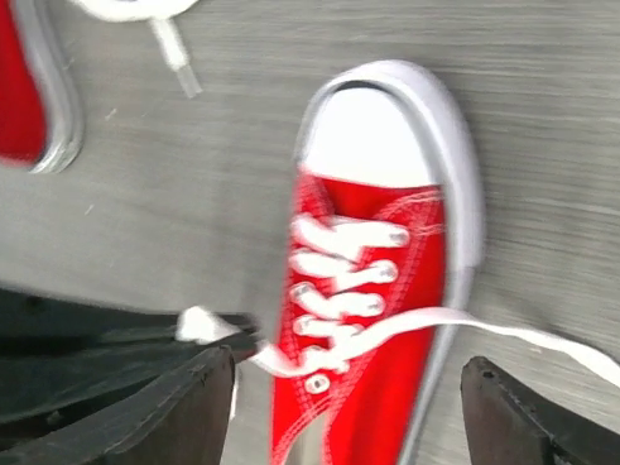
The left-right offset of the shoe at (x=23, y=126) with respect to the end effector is 21.5 cm to the left.
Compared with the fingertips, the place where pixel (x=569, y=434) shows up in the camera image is lower.
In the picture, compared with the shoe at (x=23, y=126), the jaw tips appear lower.
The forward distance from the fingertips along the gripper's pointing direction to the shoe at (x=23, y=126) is 23.1 cm.
